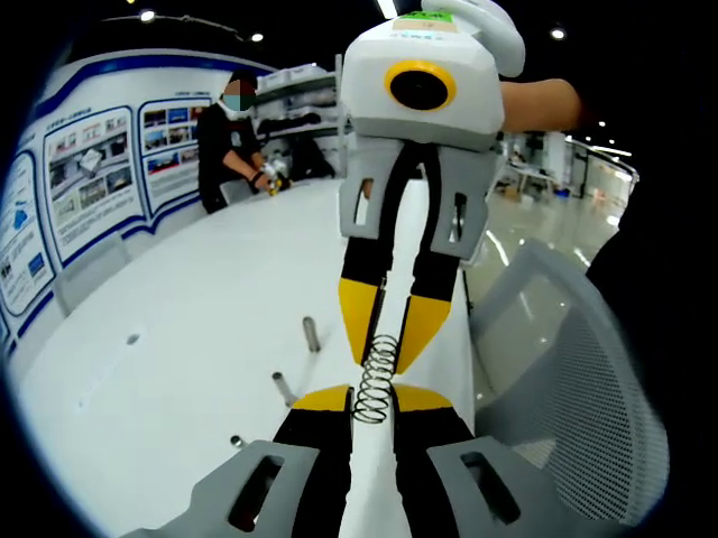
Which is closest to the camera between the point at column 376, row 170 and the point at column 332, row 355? The point at column 376, row 170
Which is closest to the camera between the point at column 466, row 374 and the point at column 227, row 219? The point at column 466, row 374
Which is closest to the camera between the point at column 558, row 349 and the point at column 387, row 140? The point at column 387, row 140
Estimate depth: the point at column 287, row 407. 23.8 centimetres
